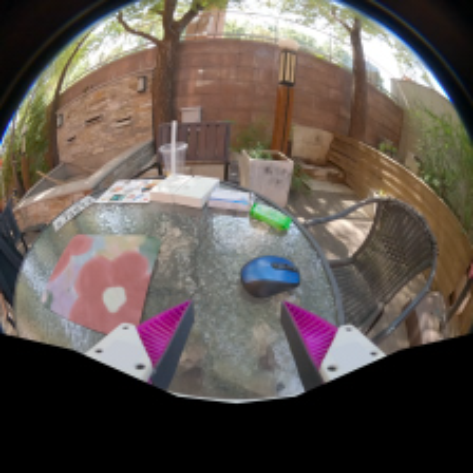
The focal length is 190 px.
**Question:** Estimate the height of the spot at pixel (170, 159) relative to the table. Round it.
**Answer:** 7 cm

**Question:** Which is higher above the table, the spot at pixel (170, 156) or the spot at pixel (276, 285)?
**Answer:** the spot at pixel (170, 156)

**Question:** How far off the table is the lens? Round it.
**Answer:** 23 cm

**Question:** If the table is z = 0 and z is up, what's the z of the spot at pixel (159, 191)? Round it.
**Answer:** 3 cm

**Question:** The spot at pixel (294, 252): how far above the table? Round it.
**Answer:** 0 cm

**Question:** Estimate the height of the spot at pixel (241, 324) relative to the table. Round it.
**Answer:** 0 cm

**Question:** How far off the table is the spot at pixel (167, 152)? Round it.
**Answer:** 10 cm

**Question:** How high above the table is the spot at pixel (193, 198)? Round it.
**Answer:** 2 cm

